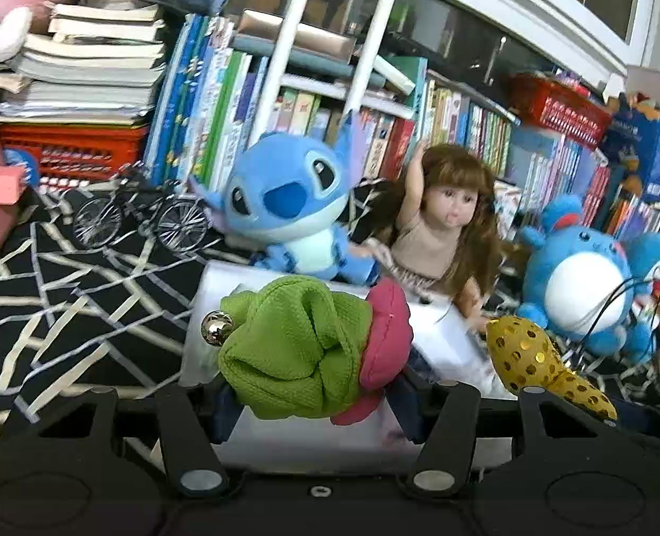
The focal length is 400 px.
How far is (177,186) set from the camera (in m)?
0.487

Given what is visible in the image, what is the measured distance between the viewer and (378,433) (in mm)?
291

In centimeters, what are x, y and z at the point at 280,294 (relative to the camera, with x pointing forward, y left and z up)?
(12.3, 1.5, -0.8)

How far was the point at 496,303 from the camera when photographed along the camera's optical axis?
1.978 ft

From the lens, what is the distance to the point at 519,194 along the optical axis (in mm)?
646

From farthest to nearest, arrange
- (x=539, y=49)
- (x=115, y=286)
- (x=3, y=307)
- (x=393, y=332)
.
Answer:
(x=539, y=49)
(x=115, y=286)
(x=3, y=307)
(x=393, y=332)

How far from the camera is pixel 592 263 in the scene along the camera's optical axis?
1.741 feet

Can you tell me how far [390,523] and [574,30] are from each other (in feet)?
3.259

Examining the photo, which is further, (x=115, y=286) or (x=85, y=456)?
(x=115, y=286)

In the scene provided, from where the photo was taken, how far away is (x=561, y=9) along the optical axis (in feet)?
2.018

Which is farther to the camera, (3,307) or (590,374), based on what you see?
(590,374)

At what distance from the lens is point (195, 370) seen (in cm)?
27.7

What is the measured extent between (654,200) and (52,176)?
1.154 meters

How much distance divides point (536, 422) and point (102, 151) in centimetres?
50.9

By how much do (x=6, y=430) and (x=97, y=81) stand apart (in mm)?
387

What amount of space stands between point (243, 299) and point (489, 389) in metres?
0.275

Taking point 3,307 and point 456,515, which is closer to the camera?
point 456,515

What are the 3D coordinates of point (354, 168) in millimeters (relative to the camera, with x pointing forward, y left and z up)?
(493, -31, 127)

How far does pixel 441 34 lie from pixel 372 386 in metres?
0.870

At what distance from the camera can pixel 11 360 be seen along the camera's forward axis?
232 millimetres

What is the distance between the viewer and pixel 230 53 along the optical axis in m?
0.442

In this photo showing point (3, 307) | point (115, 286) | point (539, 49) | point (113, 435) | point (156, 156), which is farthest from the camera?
point (539, 49)

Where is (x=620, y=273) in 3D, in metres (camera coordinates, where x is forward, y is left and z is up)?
(0.523, -0.477, -0.008)
